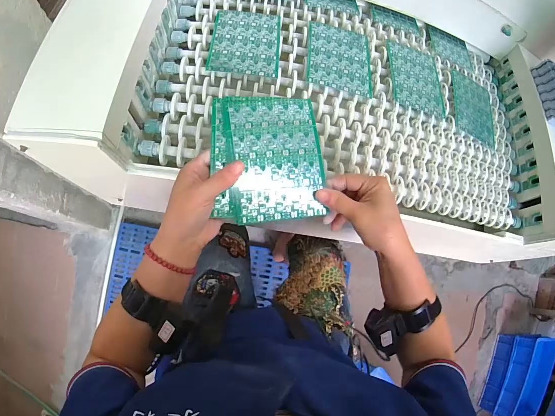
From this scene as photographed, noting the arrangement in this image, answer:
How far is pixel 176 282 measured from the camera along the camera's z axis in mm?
326

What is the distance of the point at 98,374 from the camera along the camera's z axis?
0.264 meters

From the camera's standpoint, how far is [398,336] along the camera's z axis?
0.358 m

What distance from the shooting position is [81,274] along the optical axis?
119.3cm

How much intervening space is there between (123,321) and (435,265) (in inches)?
61.12

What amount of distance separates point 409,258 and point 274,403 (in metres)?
0.216

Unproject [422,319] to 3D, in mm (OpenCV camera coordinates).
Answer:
(191, 135, 346)

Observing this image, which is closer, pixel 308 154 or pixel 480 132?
pixel 308 154

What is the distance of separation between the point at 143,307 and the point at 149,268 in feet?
0.151

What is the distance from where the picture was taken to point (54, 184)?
2.438ft

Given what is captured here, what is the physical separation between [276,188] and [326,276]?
0.380 meters

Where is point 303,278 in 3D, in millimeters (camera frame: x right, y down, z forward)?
(60, 151, 661)

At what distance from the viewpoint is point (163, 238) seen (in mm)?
312

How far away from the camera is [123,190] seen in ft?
3.890

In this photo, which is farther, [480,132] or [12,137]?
[480,132]

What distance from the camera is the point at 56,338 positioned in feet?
3.652

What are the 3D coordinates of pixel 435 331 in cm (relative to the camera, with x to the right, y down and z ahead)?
(21.8, 15.5, 34.9)

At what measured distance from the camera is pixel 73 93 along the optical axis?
0.275 metres

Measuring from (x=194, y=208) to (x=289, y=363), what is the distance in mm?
198

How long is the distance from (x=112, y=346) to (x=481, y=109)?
73.1cm
